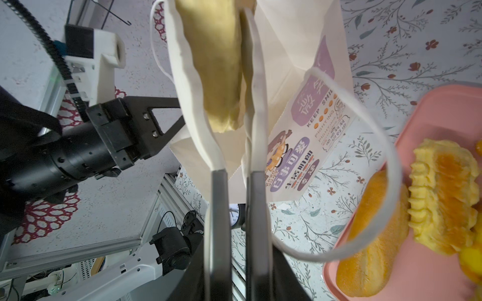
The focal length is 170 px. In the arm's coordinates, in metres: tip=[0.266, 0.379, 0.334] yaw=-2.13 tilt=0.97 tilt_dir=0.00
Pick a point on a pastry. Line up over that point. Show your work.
Pastry: at (364, 272)
Where the gripper would land: (334, 214)
Offset right in the picture: about 0.036 m
Offset up in the picture: about -0.073 m
Picture right, in the arm's axes = (cos(yaw), sin(yaw)) = (cos(-2.13), sin(-2.13)) = (-0.531, -0.848)
Picture up, in the arm's axes = (-sin(yaw), cos(yaw)) = (0.848, -0.531)
Move = offset right * picture right + offset up * picture up = 0.036 * (-0.531, -0.848) + (-0.073) * (0.848, -0.531) = (-0.081, 0.008) m
Goal = tip + move = (0.266, 0.379) + (-0.081, 0.008) = (0.185, 0.387) m
Length of the move = sqrt((-0.081)^2 + 0.008^2) = 0.081 m
Lined up already (within 0.02 m)? 0.081 >= 0.02, so no
